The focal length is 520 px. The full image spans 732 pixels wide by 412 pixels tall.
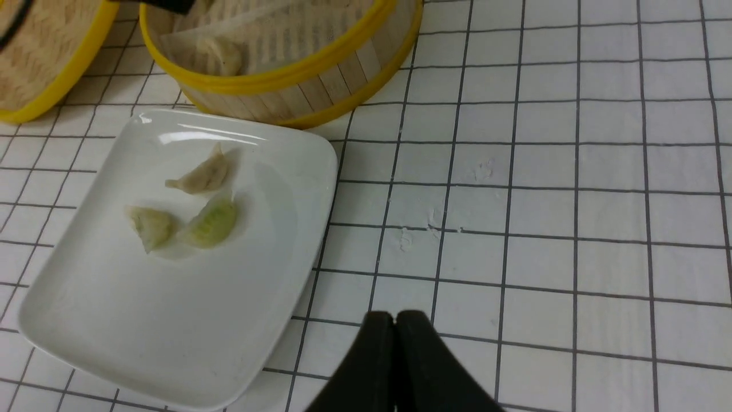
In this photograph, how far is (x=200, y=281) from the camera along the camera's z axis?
0.427 metres

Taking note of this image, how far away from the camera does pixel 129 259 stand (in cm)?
45.6

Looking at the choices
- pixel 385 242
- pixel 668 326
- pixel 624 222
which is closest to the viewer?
pixel 668 326

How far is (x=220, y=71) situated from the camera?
48.8 centimetres

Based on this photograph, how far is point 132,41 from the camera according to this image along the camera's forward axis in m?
0.598

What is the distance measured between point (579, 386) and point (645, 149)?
0.591 ft

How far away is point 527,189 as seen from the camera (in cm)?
39.0

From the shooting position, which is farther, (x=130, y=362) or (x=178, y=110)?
(x=178, y=110)

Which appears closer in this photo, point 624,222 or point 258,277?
point 624,222

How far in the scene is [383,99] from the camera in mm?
462

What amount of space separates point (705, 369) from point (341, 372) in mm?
305

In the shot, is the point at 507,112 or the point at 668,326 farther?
the point at 507,112

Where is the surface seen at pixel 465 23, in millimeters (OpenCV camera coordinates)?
(81, -175, 476)

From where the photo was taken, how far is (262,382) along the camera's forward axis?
14.98 inches

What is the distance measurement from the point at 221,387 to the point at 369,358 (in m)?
0.322

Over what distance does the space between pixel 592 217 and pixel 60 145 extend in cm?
53.5

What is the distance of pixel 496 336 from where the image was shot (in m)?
0.349

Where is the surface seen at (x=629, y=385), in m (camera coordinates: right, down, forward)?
(0.152, 0.103, 0.315)

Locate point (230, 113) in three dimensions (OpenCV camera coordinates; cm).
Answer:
(-13.2, -9.2, 46.8)

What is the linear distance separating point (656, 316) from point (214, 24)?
45.5cm

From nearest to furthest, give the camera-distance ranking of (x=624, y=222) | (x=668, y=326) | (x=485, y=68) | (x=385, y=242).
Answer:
1. (x=668, y=326)
2. (x=624, y=222)
3. (x=385, y=242)
4. (x=485, y=68)

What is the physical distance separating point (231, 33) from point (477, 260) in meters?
0.324

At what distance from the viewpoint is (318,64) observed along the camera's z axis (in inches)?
16.17
